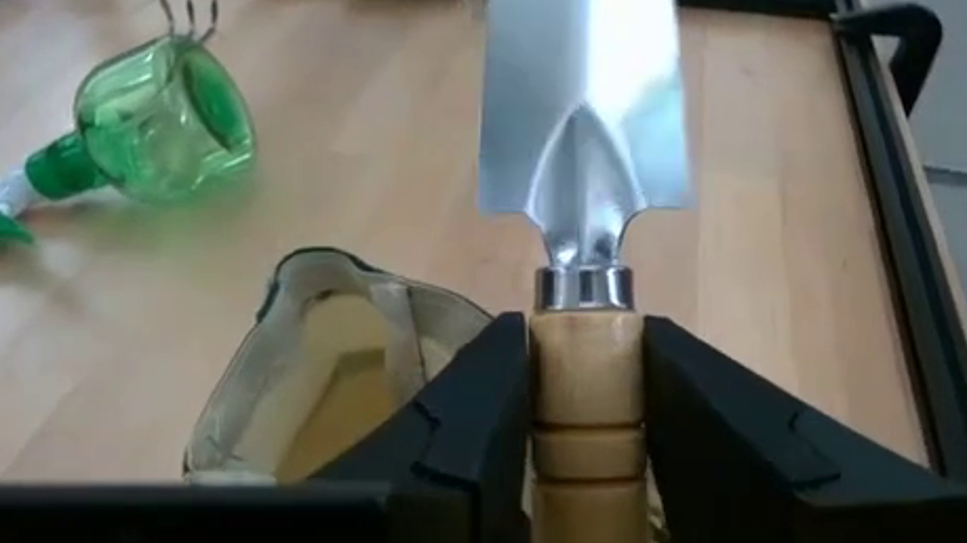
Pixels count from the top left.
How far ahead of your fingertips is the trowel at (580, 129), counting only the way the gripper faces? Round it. 0.01 m.
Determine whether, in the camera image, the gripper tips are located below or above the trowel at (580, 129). Below.
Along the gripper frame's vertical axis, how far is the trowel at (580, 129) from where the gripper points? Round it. 0.03 m up.
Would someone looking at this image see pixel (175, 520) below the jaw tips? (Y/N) Y.
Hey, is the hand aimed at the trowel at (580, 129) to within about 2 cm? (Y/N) N.
